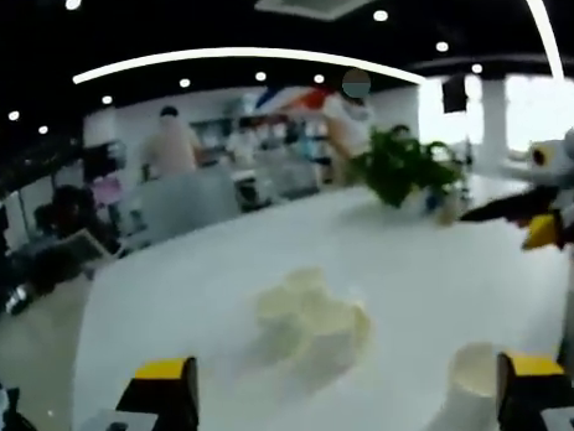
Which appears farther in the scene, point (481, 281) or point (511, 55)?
point (511, 55)

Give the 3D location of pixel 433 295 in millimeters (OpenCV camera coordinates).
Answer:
(270, 147, 422)

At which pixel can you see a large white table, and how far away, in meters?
(227, 252), 0.811 meters

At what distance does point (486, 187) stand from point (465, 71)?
4.639 meters

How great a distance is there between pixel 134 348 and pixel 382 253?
61.5cm

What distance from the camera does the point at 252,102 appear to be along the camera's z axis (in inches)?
210.29

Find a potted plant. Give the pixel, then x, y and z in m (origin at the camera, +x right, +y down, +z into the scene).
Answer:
(403, 167), at (0.347, -0.153, 0.741)

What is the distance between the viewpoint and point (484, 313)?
13.02 inches

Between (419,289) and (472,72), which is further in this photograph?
(472,72)

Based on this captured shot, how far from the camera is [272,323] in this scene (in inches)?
13.11

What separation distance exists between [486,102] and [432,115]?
131.8 centimetres

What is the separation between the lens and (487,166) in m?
4.094

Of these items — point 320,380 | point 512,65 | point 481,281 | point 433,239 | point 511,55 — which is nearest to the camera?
point 320,380

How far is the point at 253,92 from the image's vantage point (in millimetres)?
5323

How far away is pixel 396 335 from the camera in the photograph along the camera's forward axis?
0.348 metres

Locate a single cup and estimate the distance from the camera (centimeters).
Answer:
(474, 373), 15.7 centimeters

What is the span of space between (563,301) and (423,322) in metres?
0.313

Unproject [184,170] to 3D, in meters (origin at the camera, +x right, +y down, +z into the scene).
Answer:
(-0.986, -0.440, 2.356)

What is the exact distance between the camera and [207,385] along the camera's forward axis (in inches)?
12.37

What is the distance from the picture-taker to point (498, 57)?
2.790 m
